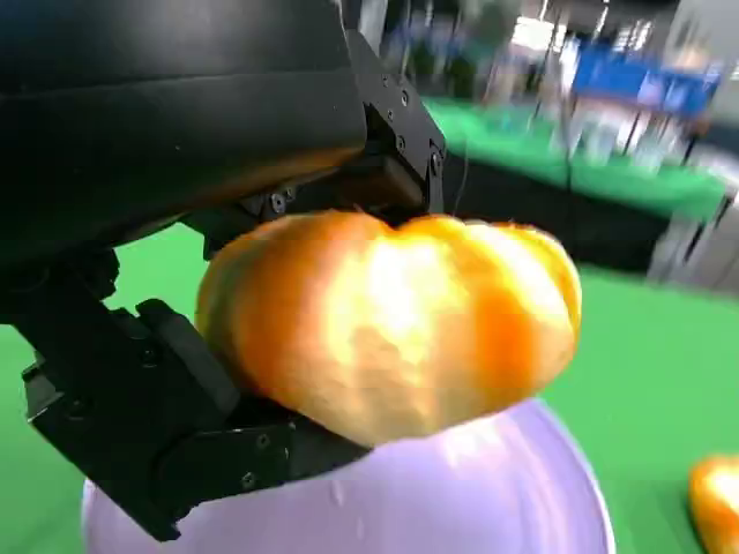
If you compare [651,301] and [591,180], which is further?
[591,180]

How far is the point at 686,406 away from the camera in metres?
0.284

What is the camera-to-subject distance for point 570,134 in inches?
36.83

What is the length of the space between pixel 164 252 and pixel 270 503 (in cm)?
24.7

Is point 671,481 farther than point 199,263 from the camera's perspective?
No

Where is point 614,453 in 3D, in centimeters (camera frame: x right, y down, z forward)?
(12.5, 9.1, 23.5)

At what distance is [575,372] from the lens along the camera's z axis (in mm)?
300

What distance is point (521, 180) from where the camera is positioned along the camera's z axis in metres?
0.900

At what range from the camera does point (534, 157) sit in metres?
0.876

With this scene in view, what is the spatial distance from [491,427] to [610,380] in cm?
11.6

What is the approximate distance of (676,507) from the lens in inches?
8.23

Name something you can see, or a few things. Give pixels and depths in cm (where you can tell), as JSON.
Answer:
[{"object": "plate", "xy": [462, 495], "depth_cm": 19.3}, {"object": "bread", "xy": [393, 324]}]

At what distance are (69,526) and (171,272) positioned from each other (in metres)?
0.201

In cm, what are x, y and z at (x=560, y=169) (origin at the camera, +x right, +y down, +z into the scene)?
(36.3, -21.7, 89.1)

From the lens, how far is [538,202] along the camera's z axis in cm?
92.1

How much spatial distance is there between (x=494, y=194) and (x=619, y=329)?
57.8 centimetres

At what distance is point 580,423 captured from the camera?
0.253 m
